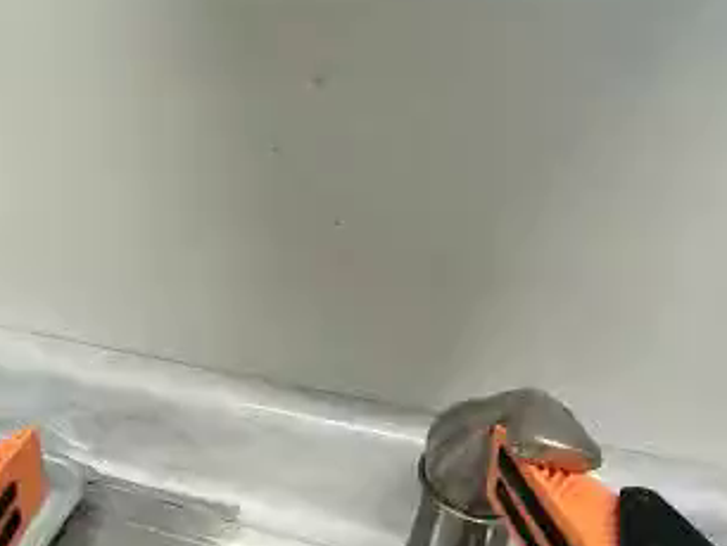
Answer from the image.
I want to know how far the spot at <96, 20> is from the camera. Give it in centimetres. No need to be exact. Roughly 28 centimetres.
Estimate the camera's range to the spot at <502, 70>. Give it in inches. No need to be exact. Roughly 11 inches.
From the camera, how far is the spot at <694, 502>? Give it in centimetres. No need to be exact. Roughly 36 centimetres.
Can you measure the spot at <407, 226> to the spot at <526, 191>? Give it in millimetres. Roughly 61 millimetres.
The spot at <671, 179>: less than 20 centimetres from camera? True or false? False.
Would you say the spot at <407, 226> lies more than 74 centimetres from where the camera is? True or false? False.
